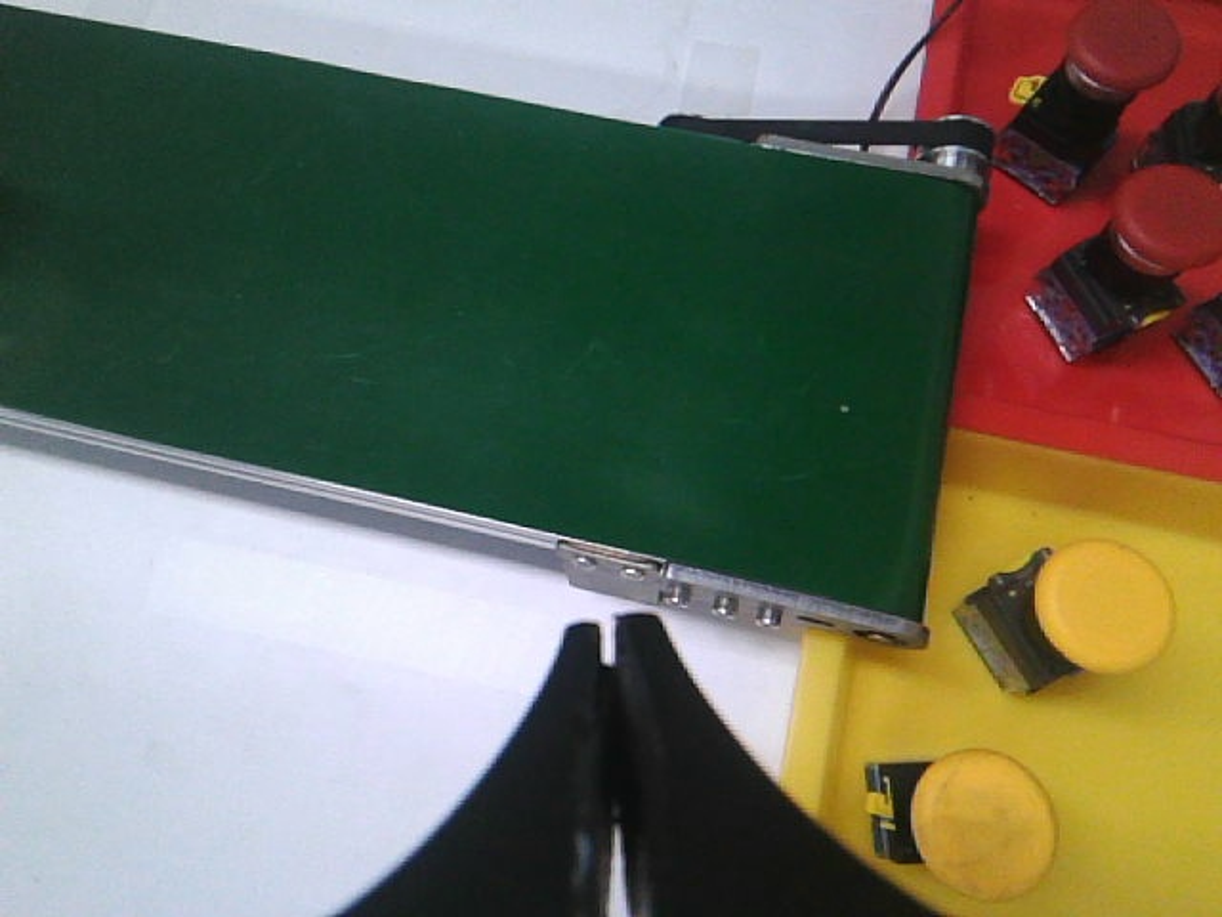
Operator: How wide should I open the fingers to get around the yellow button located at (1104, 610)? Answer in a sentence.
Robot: It's about 3.7 cm across.
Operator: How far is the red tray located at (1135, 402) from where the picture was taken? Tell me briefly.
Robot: Approximately 36.3 cm.
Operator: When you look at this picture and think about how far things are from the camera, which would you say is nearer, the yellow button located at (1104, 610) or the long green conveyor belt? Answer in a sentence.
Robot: The yellow button is closer to the camera.
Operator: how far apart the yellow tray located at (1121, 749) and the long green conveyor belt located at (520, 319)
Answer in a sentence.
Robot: I'd say 25.3 cm.
